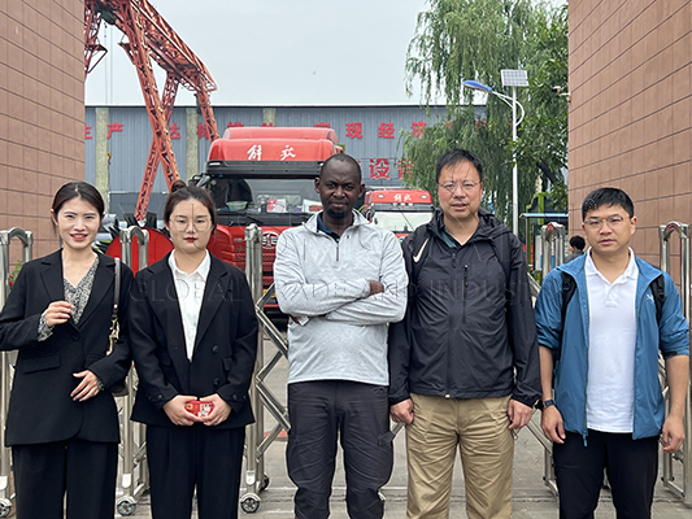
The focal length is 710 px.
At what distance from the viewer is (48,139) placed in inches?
496

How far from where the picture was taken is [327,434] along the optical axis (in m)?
3.18

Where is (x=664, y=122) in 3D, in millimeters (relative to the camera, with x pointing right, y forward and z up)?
(3931, 8713, 1693)

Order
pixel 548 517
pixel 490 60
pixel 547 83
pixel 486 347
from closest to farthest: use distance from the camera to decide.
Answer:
pixel 486 347
pixel 548 517
pixel 547 83
pixel 490 60

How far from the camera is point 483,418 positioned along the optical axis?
3151 millimetres

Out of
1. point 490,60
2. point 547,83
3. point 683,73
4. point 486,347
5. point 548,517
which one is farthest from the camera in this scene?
point 490,60

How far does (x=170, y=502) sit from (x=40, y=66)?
11.1m

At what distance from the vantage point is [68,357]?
3.00m

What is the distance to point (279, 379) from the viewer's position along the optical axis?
8.27 metres

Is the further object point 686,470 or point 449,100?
point 449,100

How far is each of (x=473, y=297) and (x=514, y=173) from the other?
18.3m

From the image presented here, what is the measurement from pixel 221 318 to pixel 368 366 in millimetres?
679

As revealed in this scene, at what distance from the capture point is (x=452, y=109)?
903 inches

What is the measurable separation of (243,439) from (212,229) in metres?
0.97

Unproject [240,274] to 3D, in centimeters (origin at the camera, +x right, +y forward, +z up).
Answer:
(-48, 327, -7)

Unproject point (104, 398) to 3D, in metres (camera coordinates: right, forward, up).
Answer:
(-1.03, 3.04, -0.59)

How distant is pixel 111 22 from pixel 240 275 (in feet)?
76.9

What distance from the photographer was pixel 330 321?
315 cm

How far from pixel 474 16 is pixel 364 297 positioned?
2126cm

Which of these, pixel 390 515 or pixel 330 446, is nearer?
pixel 330 446

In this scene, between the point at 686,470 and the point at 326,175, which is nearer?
the point at 326,175

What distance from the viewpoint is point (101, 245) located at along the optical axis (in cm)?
1088

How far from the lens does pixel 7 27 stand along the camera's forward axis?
11.0 metres
